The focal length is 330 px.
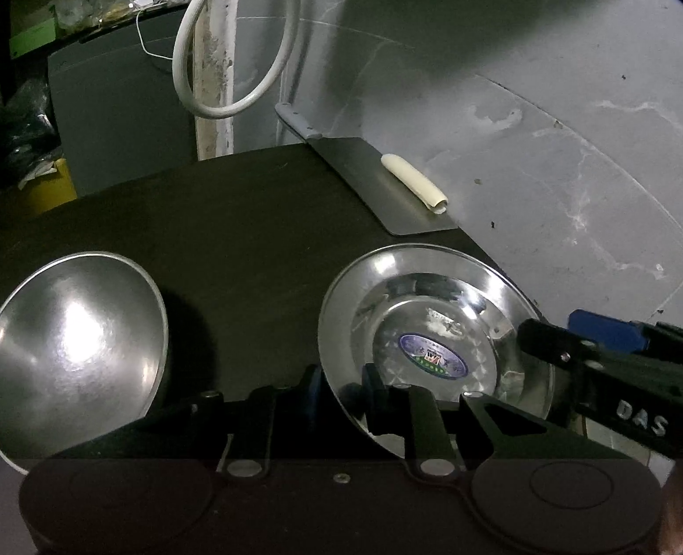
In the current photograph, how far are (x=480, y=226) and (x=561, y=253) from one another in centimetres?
9.1

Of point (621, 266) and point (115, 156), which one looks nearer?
point (621, 266)

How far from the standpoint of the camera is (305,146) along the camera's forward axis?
38.5 cm

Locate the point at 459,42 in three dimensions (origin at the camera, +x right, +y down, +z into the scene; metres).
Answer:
(0.113, -0.230, 0.242)

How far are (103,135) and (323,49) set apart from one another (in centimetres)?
67.1

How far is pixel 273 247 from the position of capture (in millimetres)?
264

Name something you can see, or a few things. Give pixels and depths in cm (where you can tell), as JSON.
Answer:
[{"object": "grey wall", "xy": [558, 144], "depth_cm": 21.0}, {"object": "steel bowl", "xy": [69, 347], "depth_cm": 15.8}, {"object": "cleaver", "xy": [377, 184], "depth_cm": 34.2}, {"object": "small steel plate", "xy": [430, 324]}, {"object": "cream tube", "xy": [415, 184], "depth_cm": 33.9}]

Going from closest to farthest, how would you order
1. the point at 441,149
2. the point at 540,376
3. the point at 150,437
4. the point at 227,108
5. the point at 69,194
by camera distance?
1. the point at 150,437
2. the point at 540,376
3. the point at 441,149
4. the point at 227,108
5. the point at 69,194

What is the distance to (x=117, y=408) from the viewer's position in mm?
150

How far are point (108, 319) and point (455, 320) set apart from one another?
0.236 m

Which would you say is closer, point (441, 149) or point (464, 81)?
point (464, 81)

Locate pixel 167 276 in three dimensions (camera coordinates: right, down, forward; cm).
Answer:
(-13.3, -0.2, 22.6)

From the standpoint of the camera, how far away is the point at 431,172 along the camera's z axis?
0.339 meters

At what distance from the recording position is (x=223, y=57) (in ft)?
1.451

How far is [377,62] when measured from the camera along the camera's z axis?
1.110 ft

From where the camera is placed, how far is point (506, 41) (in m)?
0.204

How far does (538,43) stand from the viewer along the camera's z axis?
0.181 meters

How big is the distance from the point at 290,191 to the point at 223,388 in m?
0.207
